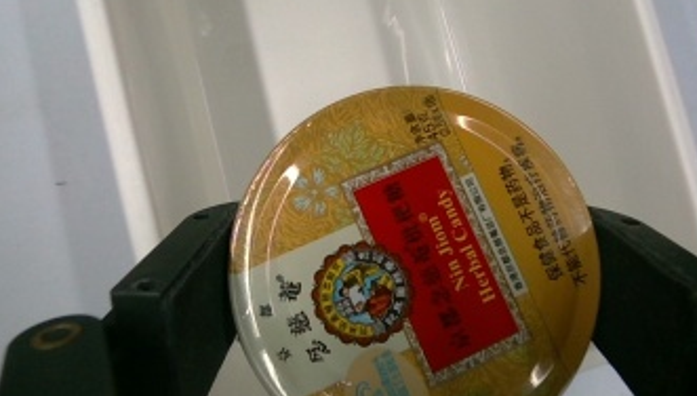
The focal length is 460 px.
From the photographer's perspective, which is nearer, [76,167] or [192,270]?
[192,270]

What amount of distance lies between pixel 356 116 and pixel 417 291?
0.108 feet

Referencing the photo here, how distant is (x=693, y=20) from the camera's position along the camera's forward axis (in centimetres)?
31.2

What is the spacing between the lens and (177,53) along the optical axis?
252 millimetres

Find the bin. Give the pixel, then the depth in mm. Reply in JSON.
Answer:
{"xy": [359, 38], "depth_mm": 272}

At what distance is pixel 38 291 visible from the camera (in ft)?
0.774

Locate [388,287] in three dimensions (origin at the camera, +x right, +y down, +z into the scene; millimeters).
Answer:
(7, 16, 79)

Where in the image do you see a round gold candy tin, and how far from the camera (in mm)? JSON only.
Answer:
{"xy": [415, 268], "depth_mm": 80}

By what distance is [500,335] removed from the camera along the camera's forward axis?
7.9 cm

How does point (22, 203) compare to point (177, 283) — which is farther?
point (22, 203)

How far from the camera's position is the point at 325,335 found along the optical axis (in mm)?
78

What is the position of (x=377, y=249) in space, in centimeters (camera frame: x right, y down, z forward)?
(0.5, 0.9, 8.0)

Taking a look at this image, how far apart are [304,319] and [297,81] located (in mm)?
206

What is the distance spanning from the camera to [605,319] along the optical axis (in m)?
0.084

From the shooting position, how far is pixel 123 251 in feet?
0.797

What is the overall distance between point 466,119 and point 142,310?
6.2 cm

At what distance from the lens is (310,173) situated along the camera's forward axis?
0.082m

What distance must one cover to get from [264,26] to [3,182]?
159 millimetres
